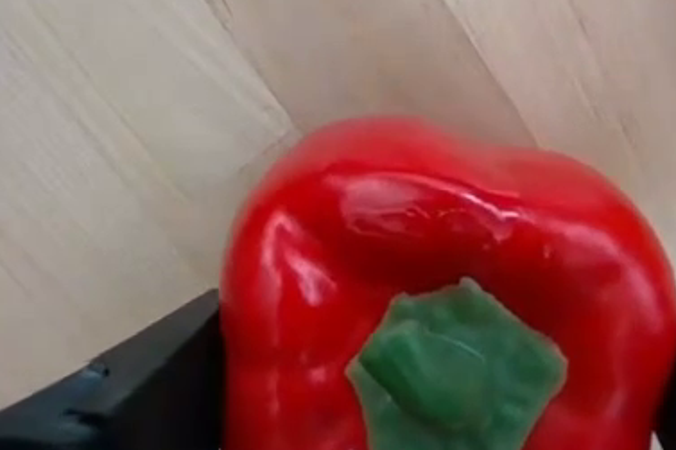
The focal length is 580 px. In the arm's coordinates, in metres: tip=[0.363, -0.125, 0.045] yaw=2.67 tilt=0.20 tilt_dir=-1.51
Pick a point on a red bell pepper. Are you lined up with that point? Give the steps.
Red bell pepper: at (449, 334)
Going straight down, the gripper lands at: (431, 323)
Gap right in the picture ≈ 0.002 m
Gap up in the picture ≈ 0.009 m
Picture right, in the arm's axes = (cos(yaw), sin(yaw)) = (cos(2.67), sin(2.67)) = (-0.891, 0.454)
Picture up, in the arm's axes = (-sin(yaw), cos(yaw)) = (-0.454, -0.891)
Move = gap right × picture right + gap up × picture up = 0.002 × (-0.891, 0.454) + 0.009 × (-0.454, -0.891) = (-0.006, -0.007) m
New position = tip + move = (0.363, -0.125) + (-0.006, -0.007) = (0.357, -0.132) m
Length of the move = √((-0.006)² + (-0.007)²) = 0.009 m
Lined up (within 0.02 m)? 0.009 < 0.02, so yes
